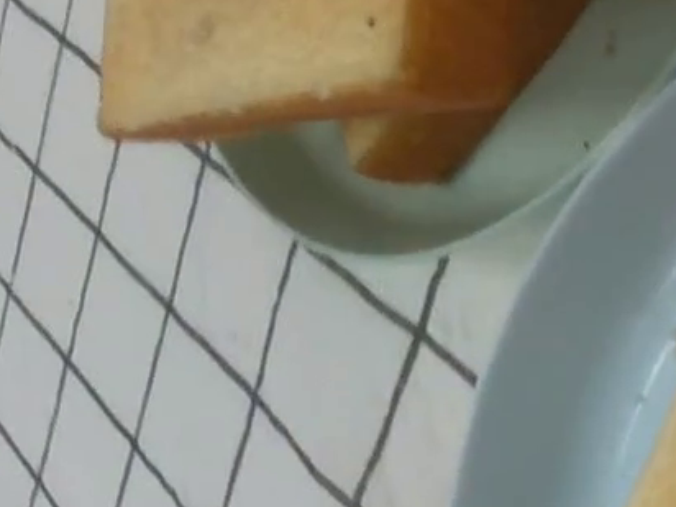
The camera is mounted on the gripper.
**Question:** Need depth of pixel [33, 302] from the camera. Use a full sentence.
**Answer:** The distance between the lens and pixel [33, 302] is 43.8 centimetres.

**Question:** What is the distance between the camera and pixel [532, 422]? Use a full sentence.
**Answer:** Pixel [532, 422] has a depth from the camera of 23.3 centimetres.

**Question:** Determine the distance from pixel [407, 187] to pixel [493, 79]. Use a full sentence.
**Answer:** Taking depth into account, pixel [407, 187] and pixel [493, 79] are 7.6 centimetres apart.

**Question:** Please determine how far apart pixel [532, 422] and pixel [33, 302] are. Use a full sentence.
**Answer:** The distance from pixel [532, 422] to pixel [33, 302] is 23.7 centimetres.

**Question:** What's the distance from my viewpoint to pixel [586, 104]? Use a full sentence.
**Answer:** The camera is separated from pixel [586, 104] by 24.1 centimetres.

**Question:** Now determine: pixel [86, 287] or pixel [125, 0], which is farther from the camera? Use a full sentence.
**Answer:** From the camera's viewpoint, the farther of pixel [86, 287] and pixel [125, 0] is pixel [86, 287].

